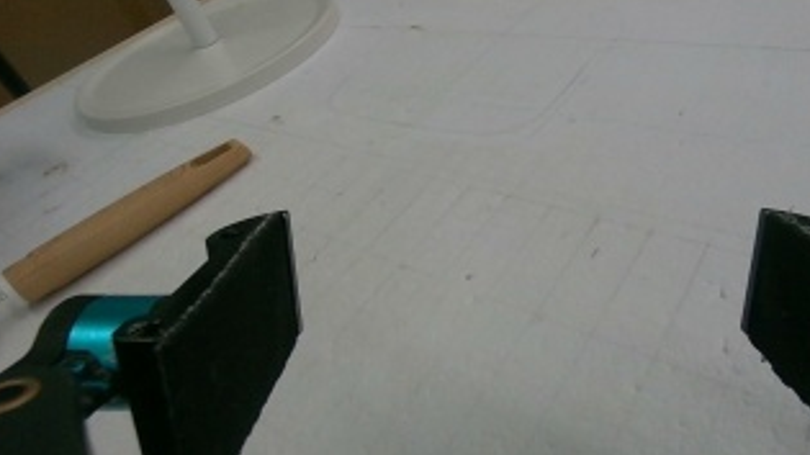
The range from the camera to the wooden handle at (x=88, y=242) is 25.5cm.
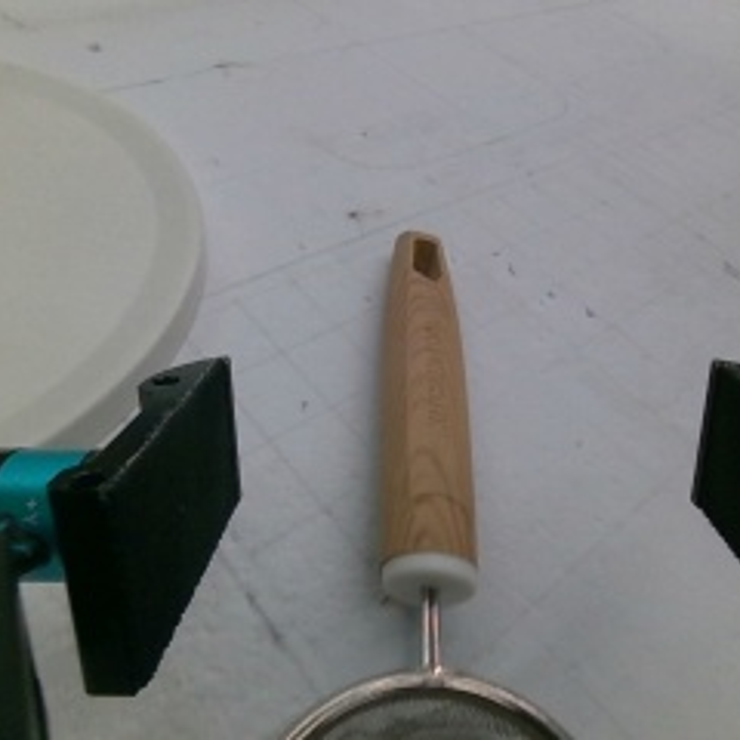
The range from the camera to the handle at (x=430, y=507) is 14.2cm.
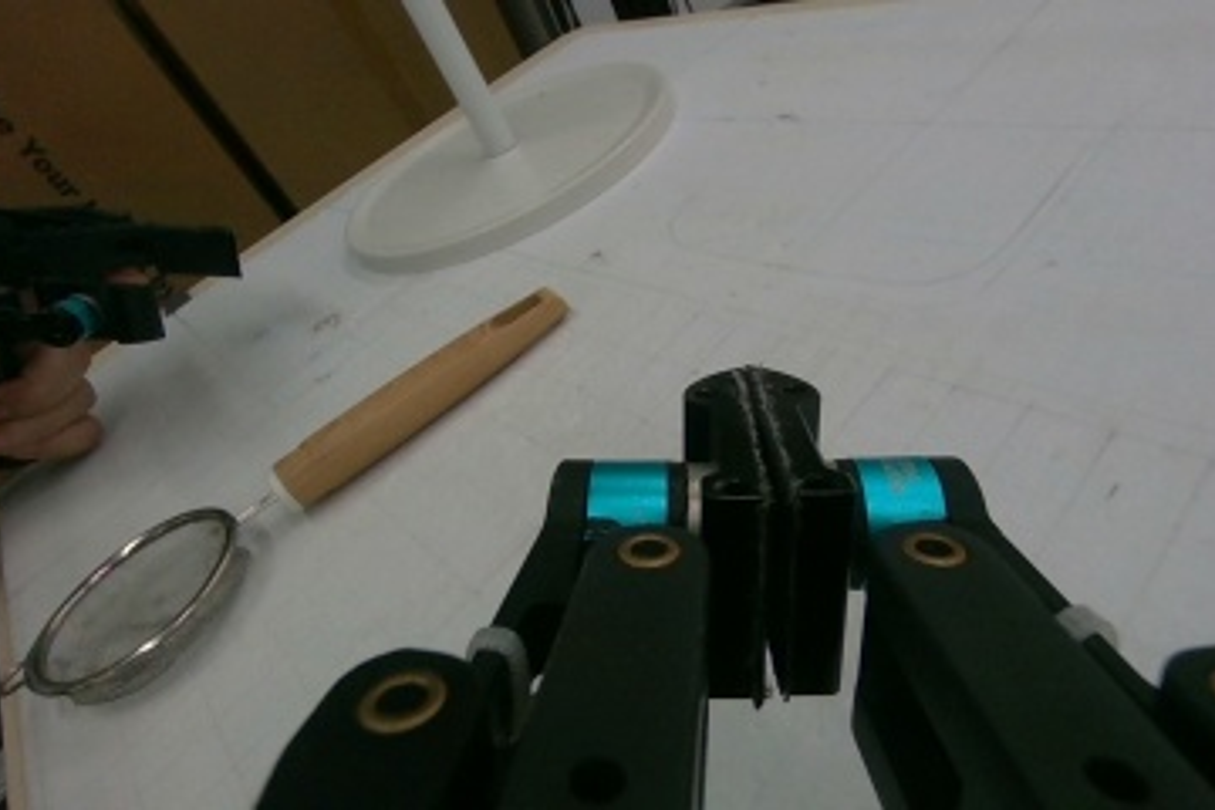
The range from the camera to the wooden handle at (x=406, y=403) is 26.5cm.
